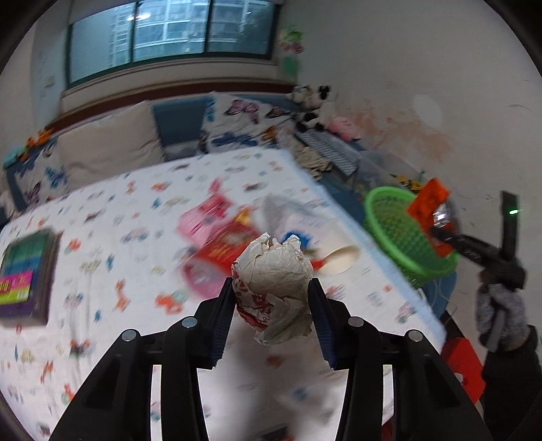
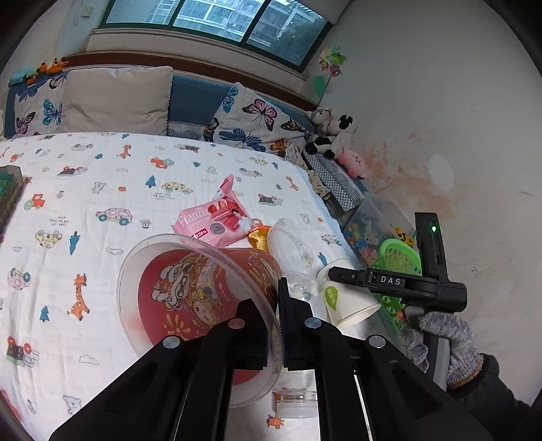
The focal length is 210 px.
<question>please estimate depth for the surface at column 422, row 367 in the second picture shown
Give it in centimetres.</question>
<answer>I'd say 15 cm.</answer>
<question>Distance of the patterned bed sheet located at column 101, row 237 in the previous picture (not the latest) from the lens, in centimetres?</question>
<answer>Maybe 30 cm.</answer>
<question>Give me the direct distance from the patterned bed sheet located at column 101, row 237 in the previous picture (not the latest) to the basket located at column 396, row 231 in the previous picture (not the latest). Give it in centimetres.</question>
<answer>I'd say 73 cm.</answer>
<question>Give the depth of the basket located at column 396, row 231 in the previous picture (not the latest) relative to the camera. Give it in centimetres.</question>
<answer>Roughly 54 cm from the viewpoint.</answer>
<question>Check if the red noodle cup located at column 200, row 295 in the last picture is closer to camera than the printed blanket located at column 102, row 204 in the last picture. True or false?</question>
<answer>True</answer>
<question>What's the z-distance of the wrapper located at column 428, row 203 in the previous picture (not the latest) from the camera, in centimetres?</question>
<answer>Looks like 26 cm.</answer>
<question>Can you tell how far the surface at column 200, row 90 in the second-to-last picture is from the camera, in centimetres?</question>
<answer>The camera is 116 cm from the surface at column 200, row 90 in the second-to-last picture.</answer>
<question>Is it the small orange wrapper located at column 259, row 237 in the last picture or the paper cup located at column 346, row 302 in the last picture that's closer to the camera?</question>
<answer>The nearer one is the paper cup.</answer>
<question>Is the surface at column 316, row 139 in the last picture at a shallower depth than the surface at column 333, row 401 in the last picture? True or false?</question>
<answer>False</answer>
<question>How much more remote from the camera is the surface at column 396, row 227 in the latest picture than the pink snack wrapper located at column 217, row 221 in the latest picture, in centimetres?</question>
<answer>Approximately 75 cm.</answer>
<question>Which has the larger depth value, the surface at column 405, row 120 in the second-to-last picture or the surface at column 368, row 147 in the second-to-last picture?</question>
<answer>I'd go with the surface at column 368, row 147 in the second-to-last picture.</answer>
